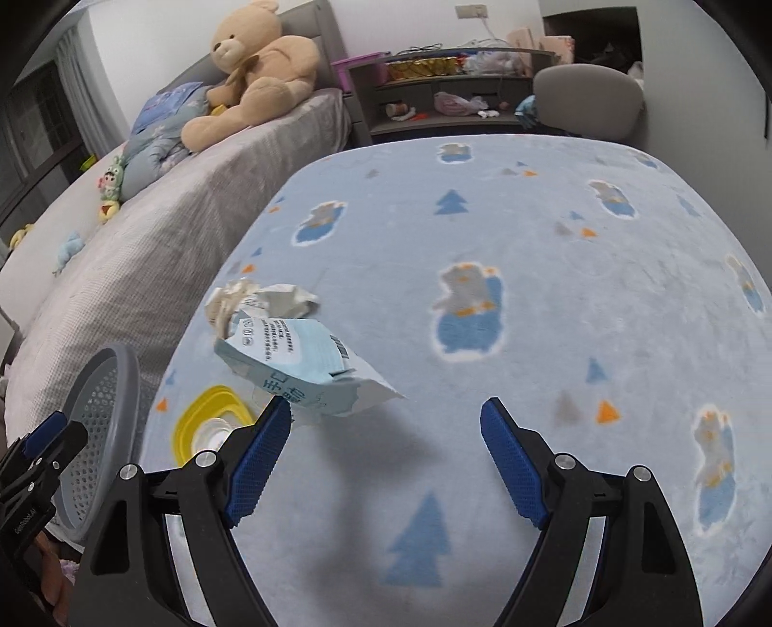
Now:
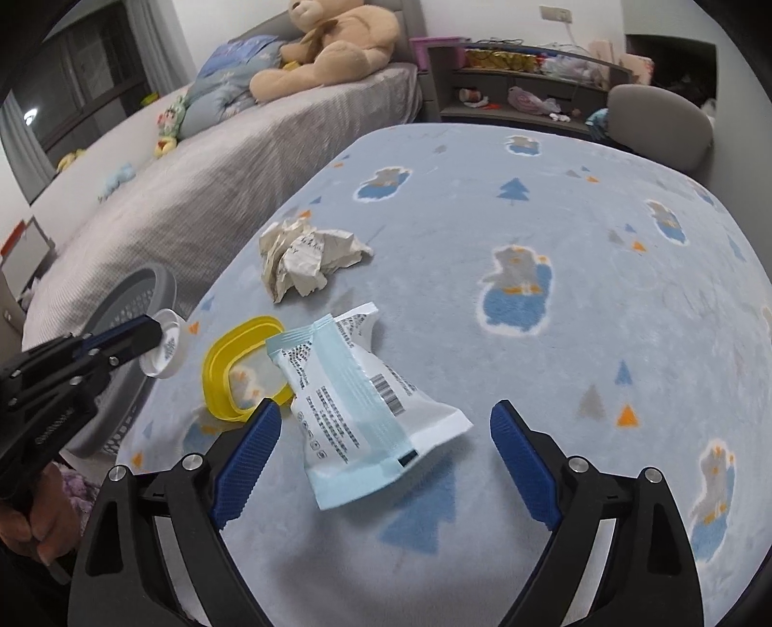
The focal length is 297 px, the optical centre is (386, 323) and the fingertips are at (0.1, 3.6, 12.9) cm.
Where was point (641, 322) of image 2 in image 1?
[603, 312]
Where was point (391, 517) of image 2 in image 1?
[390, 562]
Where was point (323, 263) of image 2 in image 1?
[270, 322]
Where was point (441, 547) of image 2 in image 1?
[445, 579]
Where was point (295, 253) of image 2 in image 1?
[241, 317]
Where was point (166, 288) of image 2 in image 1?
[128, 366]
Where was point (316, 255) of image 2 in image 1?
[262, 315]
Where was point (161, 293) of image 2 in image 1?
[125, 371]
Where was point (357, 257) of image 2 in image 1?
[303, 308]
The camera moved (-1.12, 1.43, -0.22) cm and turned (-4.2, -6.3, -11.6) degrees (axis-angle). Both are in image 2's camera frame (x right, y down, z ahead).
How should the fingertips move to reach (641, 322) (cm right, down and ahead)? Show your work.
Match in image 1: (603, 312)
Lens distortion: too large to triangulate
Depth ≈ 15.5 cm
Right of the camera ≈ 18.3 cm
Down from the camera ≈ 0.0 cm
From the fingertips = (right, down, depth) - fingertips = (18.3, 0.0, 15.5) - (0.1, 3.6, 12.9) = (18.2, -3.6, 2.6) cm
Between the fingers? no
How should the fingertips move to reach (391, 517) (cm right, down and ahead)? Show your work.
Match in image 1: (390, 562)
Lens distortion: too large to triangulate
Depth ≈ 12.5 cm
Right of the camera ≈ 0.2 cm
Down from the camera ≈ 9.7 cm
From the fingertips = (right, down, depth) - fingertips = (0.2, 9.7, 12.5) - (0.1, 3.6, 12.9) = (0.1, 6.1, -0.4) cm
Between the fingers? no
